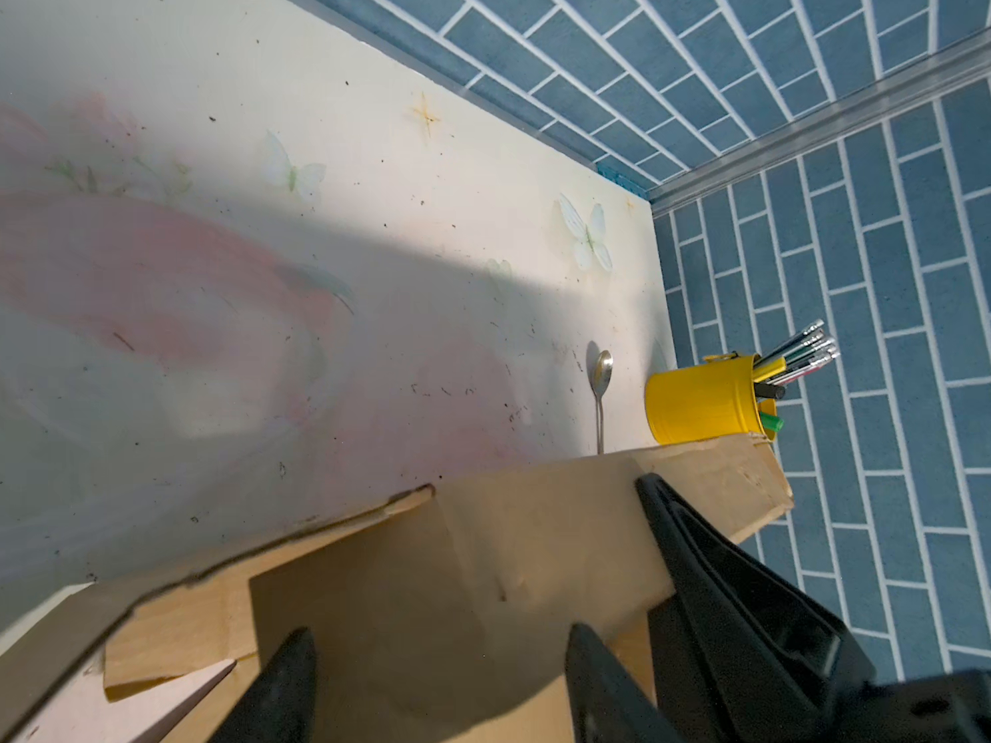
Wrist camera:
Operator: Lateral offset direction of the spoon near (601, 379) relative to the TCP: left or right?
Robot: right
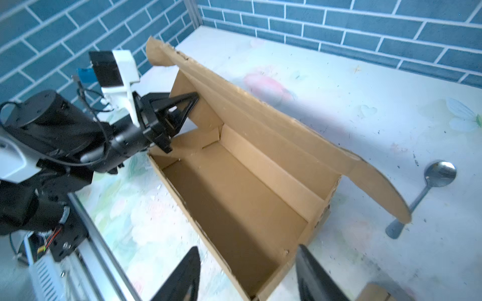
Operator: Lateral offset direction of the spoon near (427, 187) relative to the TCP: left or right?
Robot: right
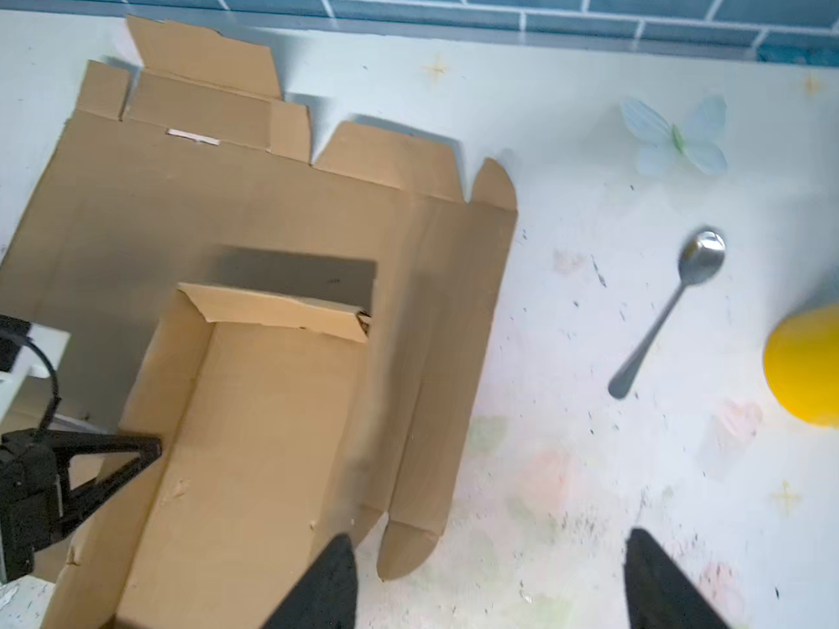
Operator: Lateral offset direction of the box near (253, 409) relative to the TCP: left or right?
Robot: left
